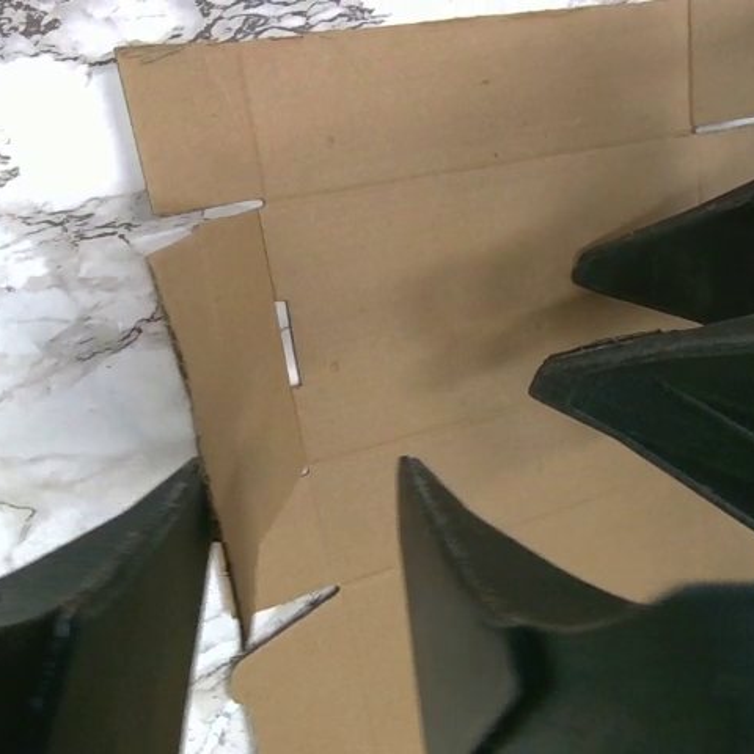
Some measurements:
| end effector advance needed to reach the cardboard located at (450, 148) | 5.2 in |
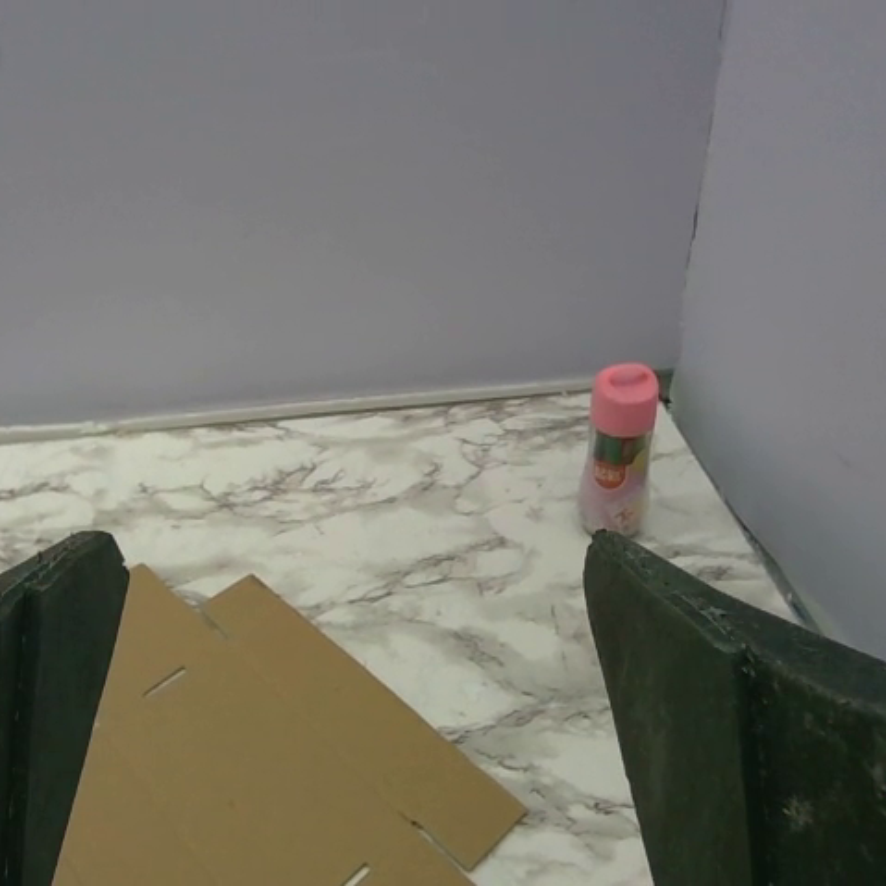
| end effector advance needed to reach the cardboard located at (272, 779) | 2.5 in |
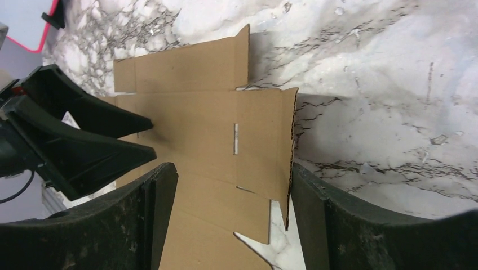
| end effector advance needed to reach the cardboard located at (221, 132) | 3.1 in |
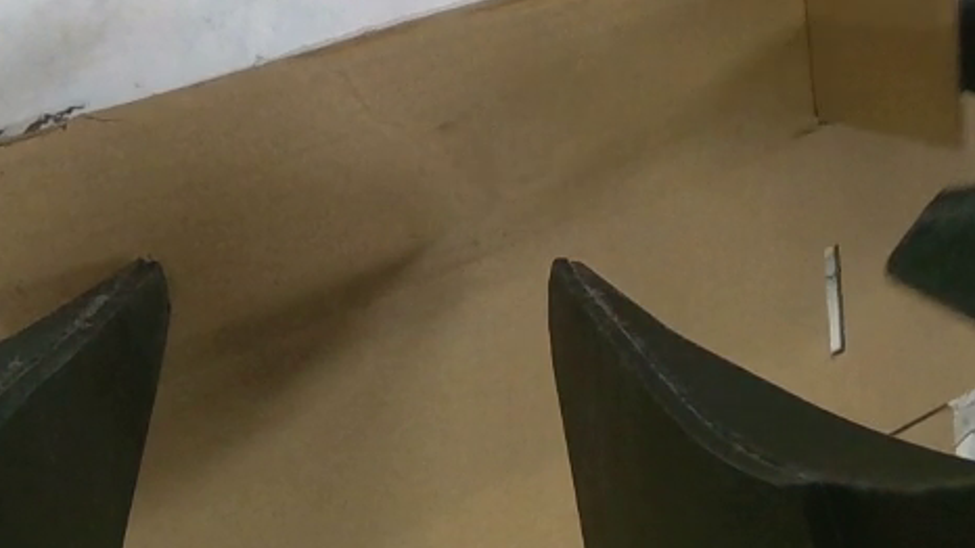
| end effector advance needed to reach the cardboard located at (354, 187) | 0.8 in |
